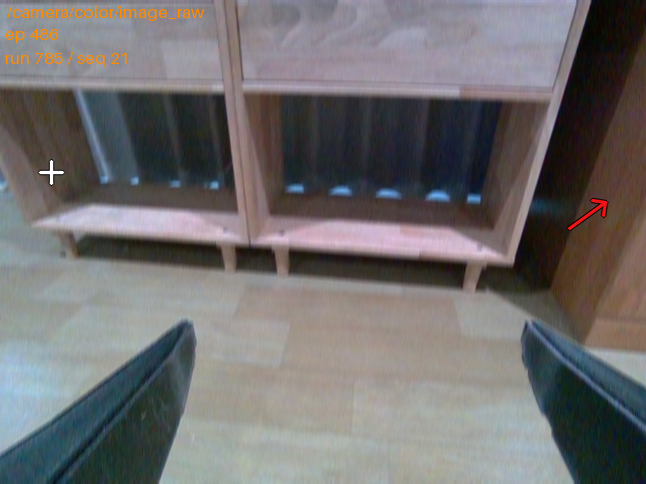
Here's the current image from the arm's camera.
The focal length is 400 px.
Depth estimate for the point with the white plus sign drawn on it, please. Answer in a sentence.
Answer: The depth is 1.07 m.
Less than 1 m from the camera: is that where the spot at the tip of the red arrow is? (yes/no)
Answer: yes
